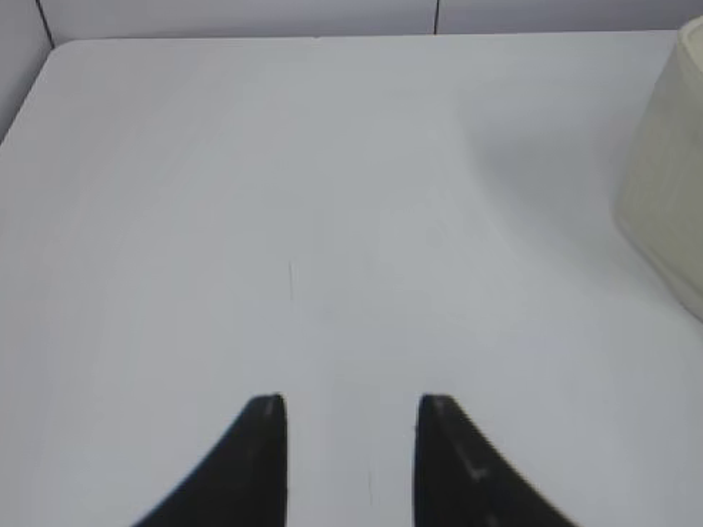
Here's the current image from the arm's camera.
range to the spot at pixel <655, 134> (m) = 0.423
the spot at pixel <13, 459> range from camera (m) = 0.374
the spot at pixel <526, 64> or the spot at pixel <440, 426> in front = spot at pixel <440, 426>
farther of the spot at pixel <563, 123> and the spot at pixel <695, 370> = spot at pixel <563, 123>
